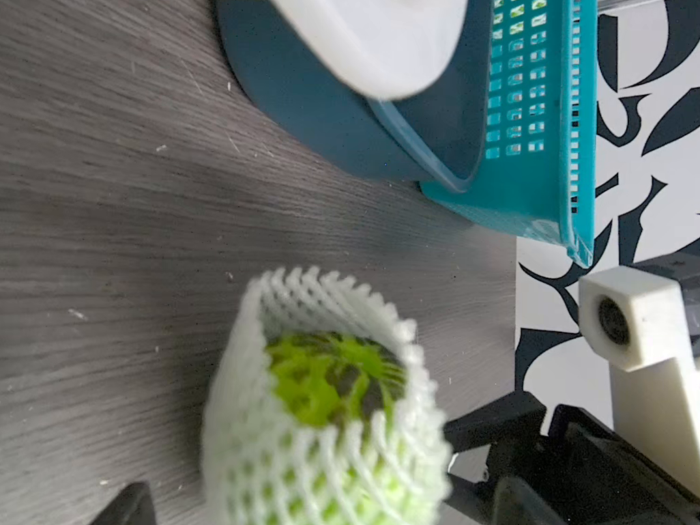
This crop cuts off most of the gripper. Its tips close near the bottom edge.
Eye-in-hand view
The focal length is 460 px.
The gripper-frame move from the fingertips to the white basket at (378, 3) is 0.008 m right, 0.088 m up and 0.003 m forward.
